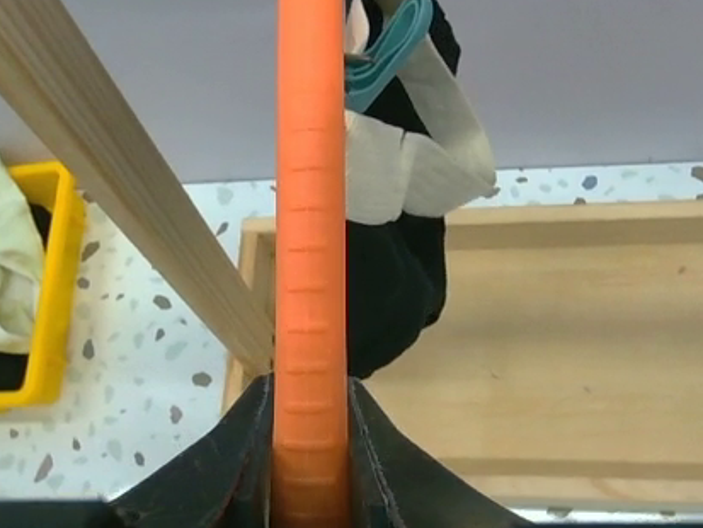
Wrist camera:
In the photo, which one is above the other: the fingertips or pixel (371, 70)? pixel (371, 70)
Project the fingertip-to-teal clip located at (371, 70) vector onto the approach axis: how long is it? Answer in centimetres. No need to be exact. 8
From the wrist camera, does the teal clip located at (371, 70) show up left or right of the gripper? right
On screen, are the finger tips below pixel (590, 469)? no
